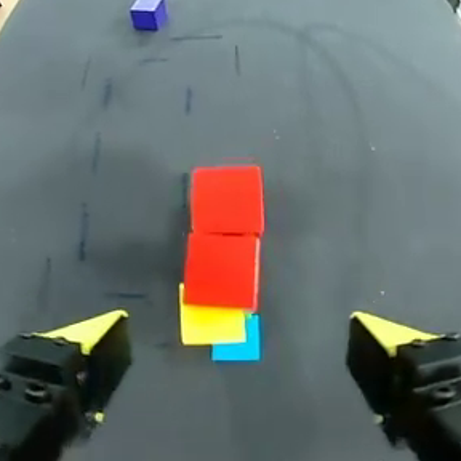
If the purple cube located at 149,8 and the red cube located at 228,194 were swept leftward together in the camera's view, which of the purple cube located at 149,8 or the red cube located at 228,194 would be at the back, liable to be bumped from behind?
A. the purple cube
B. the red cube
B. the red cube
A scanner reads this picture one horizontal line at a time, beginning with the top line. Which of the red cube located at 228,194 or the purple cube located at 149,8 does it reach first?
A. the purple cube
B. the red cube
A. the purple cube
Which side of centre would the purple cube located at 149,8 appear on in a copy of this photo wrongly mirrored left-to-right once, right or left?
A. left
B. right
B. right
